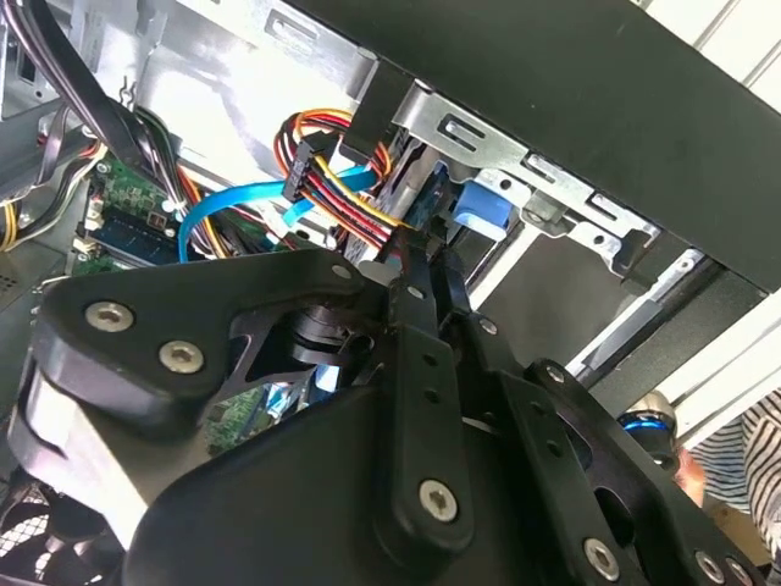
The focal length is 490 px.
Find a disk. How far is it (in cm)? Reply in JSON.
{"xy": [476, 208], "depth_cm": 14.5}
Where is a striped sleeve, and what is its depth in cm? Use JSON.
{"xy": [752, 455], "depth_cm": 62.8}
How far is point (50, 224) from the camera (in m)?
0.308
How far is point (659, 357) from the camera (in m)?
0.155
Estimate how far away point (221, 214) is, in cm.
25.7
